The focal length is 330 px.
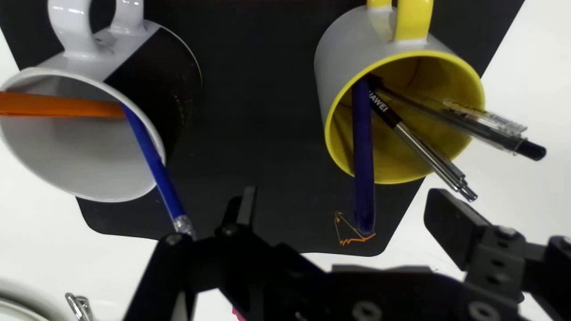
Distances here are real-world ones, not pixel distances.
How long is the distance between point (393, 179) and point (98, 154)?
19.6cm

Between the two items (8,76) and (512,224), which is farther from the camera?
(512,224)

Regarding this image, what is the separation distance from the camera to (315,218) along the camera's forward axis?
0.377 m

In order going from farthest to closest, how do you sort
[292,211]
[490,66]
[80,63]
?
1. [292,211]
2. [490,66]
3. [80,63]

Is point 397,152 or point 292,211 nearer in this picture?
point 397,152

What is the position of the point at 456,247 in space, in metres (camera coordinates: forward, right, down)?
(0.136, 0.072, 0.036)

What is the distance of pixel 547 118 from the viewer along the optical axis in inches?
11.36

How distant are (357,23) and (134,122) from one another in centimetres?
14.8

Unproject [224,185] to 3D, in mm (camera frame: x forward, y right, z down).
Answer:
(346, -66, 25)

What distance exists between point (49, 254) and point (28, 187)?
13.8 centimetres

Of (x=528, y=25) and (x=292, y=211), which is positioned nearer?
(x=528, y=25)

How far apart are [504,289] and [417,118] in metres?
0.149

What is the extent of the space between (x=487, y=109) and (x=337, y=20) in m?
0.159

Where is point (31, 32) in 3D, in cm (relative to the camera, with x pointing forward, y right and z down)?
(24.7, -19.4, -9.9)

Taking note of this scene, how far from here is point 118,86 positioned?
0.535 feet

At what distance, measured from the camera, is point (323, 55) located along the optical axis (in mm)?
221

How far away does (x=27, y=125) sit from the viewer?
188mm

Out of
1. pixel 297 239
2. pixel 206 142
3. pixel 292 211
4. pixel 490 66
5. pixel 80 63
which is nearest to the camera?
pixel 80 63

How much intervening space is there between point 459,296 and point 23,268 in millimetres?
586

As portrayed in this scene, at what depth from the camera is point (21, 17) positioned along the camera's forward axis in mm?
240

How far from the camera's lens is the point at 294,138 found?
304 millimetres

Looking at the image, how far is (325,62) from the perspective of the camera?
0.685 feet

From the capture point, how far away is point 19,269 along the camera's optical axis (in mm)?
473
